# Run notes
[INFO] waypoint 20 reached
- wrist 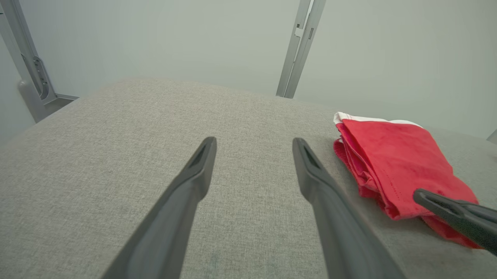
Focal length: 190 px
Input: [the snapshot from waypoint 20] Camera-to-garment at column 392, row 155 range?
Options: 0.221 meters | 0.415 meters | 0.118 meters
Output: 0.221 meters
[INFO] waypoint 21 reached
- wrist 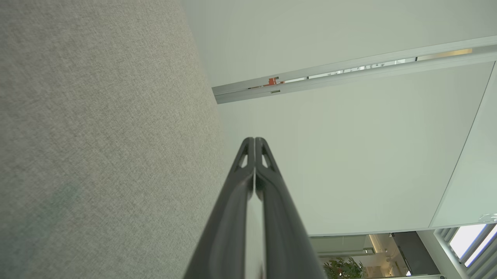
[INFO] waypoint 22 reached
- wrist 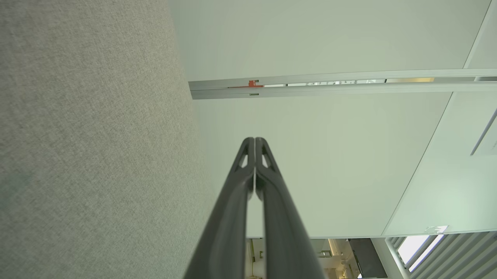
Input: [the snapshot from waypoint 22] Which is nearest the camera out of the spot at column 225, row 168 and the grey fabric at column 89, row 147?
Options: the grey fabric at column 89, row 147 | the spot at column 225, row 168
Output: the grey fabric at column 89, row 147
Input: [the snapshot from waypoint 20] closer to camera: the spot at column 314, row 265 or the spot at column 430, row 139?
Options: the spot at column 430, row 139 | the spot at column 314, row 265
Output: the spot at column 314, row 265
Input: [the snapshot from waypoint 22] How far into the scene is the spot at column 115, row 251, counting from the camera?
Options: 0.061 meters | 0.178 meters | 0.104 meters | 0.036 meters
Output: 0.178 meters
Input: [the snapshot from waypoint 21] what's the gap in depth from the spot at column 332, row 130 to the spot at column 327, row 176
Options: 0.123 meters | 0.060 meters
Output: 0.123 meters
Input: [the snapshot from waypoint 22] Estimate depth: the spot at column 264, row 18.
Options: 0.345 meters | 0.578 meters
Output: 0.578 meters
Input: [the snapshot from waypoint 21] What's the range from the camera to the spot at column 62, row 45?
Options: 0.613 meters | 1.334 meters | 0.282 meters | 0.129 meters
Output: 0.129 meters
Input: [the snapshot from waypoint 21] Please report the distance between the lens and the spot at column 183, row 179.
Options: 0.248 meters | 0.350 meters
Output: 0.248 meters
